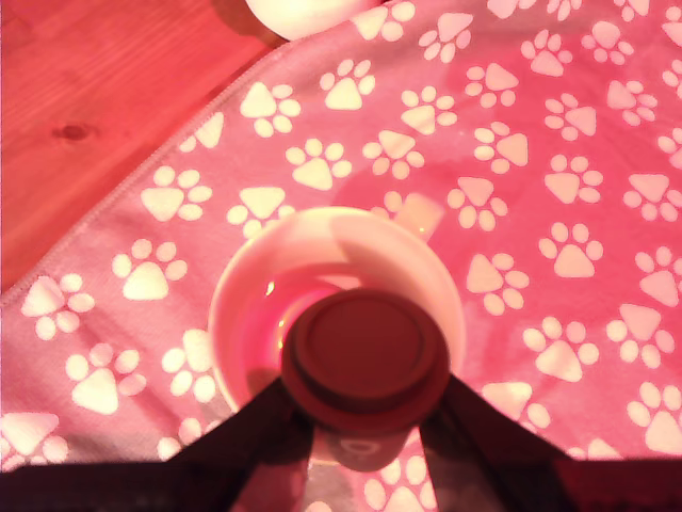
Prompt: Order the cup seen at (247, 321) and the coffee capsule seen at (364, 357) by distance to the camera: which is closest?
Response: the coffee capsule

Prompt: How far does the spot at pixel (247, 133) lie from the point of view of this shot?
Response: 26.2 cm

Prompt: Between the spot at pixel (294, 384) and the spot at pixel (489, 323), which is further from where the shot was taken?
Response: the spot at pixel (489, 323)

Prompt: Report the depth value at the spot at pixel (435, 28).
Response: 26.5 cm

Prompt: Hey, which is nearer the camera, the spot at pixel (33, 124) or the spot at pixel (50, 302)?
Response: the spot at pixel (50, 302)

Prompt: Is the spot at pixel (51, 146) less than 40 cm out from the lens? Return a boolean.
Response: true

Prompt: What is the distance between the cup seen at (247, 321) and the coffee capsule seen at (364, 357), measured point to point?
Response: 8.1 cm

